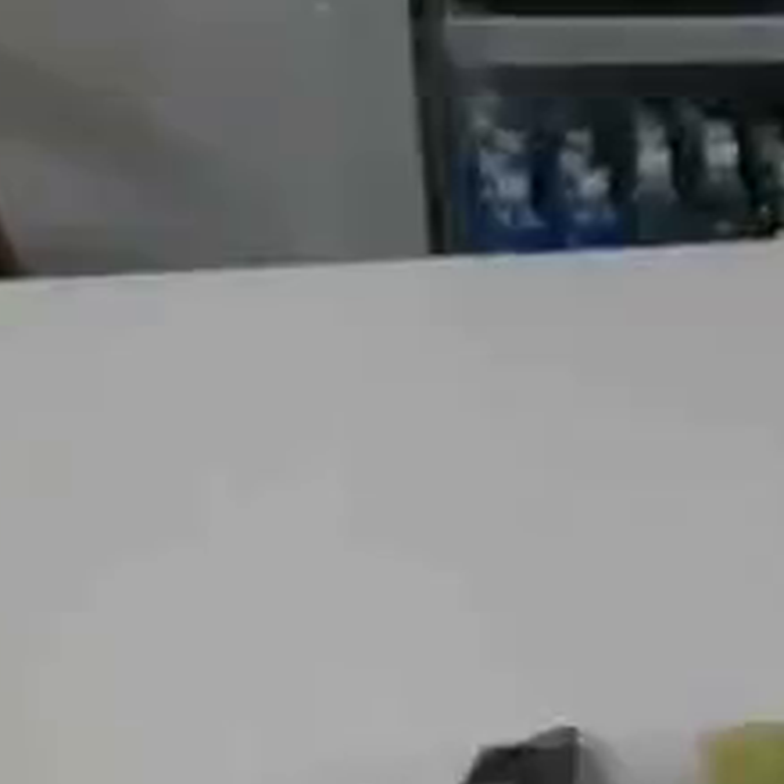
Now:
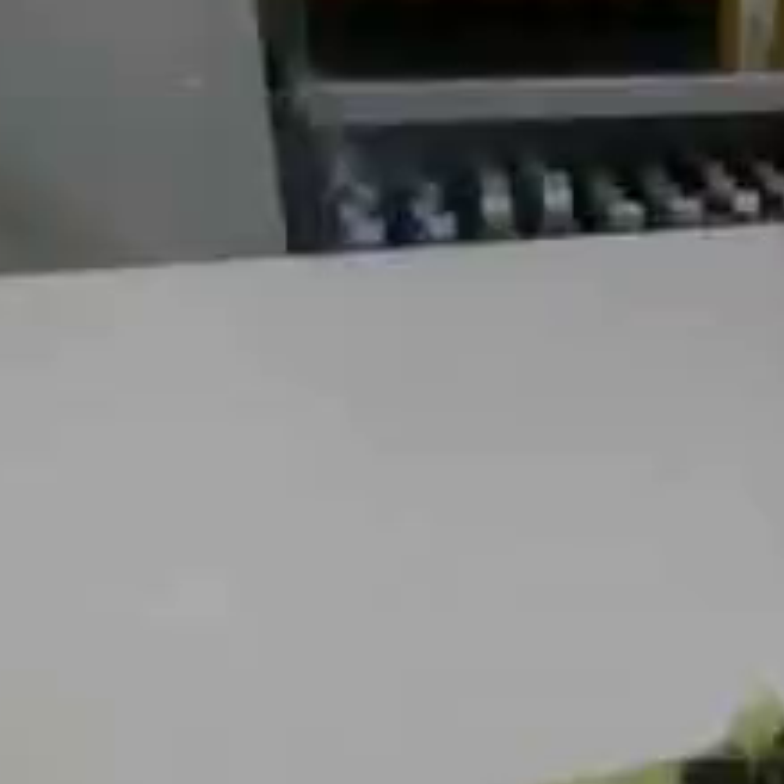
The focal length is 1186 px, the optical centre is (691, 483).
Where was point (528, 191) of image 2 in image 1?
[688, 145]
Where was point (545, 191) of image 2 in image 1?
[708, 145]
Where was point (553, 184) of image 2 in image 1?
[716, 137]
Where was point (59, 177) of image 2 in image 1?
[185, 113]
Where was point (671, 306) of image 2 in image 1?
out of view
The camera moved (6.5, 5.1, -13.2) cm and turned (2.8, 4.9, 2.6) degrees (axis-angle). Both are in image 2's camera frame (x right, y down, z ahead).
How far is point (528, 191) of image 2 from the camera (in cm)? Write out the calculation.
In image 1: (688, 145)
Lens distortion: small
Corrected for the turn = (688, 145) rotated by (-2.8, -4.9, -2.6) degrees = (573, 208)
Parallax in x = 573 − 528 = 45 px
Pixels from centre = 573 − 691 = -118 px
Depth = (focal length × move right − pixels from centre × move ahead) / parallax = (1186 × 6.5 − (-118) × (-13.2)) / 45 = (7709 − 1557.6) / 45 = 6151.4 / 45 = 136.7 cm
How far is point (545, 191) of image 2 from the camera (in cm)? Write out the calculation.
In image 1: (708, 145)
Lens distortion: small
Corrected for the turn = (708, 145) rotated by (-2.8, -4.9, -2.6) degrees = (593, 208)
Parallax in x = 593 − 545 = 48 px
Pixels from centre = 593 − 691 = -98 px
Depth = (focal length × move right − pixels from centre × move ahead) / parallax = (1186 × 6.5 − (-98) × (-13.2)) / 48 = (7709 − 1293.6) / 48 = 6415.4 / 48 = 133.7 cm
